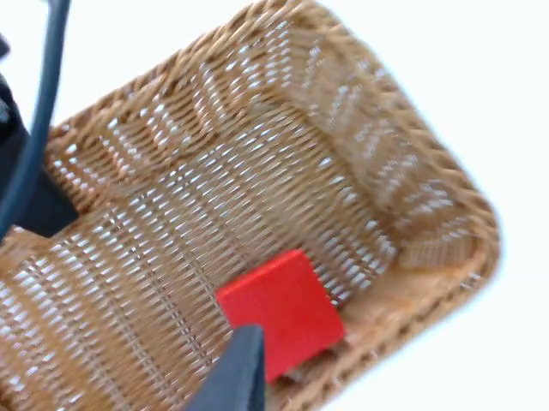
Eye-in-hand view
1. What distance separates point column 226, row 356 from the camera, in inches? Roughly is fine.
4 inches.
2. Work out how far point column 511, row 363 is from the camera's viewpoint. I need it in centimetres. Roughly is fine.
39 centimetres.
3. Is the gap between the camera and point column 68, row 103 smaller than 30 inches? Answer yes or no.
Yes.
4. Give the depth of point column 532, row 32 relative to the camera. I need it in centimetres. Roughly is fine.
47 centimetres.
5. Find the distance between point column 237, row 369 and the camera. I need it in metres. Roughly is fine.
0.09 metres.
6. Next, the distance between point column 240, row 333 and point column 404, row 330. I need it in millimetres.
170 millimetres.
